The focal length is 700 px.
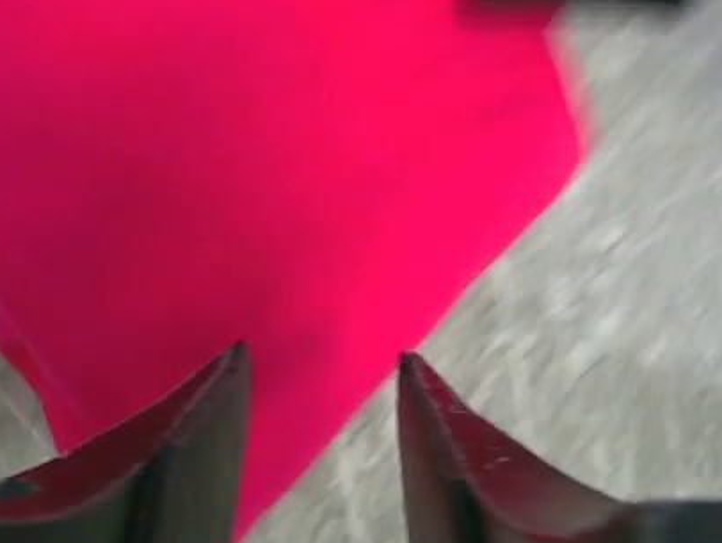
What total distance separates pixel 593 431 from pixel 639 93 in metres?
0.187

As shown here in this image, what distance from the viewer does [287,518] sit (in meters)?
0.244

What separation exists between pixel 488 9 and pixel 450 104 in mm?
39

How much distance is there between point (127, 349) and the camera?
0.198 metres

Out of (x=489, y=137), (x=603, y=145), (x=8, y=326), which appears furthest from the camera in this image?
(x=603, y=145)

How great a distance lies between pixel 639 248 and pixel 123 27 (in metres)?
0.296

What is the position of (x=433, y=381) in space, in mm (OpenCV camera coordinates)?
(13, 20, 123)

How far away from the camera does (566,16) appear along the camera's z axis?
34.6cm

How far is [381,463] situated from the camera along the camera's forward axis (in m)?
0.270

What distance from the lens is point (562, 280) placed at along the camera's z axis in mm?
343

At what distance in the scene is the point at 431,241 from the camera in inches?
9.87

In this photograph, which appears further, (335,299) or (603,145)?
(603,145)

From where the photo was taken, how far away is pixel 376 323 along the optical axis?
23.9cm

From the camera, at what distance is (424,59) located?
0.248 m

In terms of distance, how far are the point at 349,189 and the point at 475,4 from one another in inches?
3.43

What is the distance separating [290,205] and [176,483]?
0.497 ft

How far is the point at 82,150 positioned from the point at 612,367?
28.8 cm

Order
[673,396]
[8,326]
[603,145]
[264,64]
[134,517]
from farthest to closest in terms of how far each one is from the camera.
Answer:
[673,396] → [603,145] → [264,64] → [8,326] → [134,517]

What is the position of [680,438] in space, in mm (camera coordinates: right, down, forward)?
(190, 99, 413)

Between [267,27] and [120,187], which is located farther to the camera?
[267,27]

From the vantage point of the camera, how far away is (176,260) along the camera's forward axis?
0.204 m

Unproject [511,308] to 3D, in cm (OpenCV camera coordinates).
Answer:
(6.8, 1.7, 31.9)

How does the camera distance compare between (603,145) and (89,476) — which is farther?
(603,145)
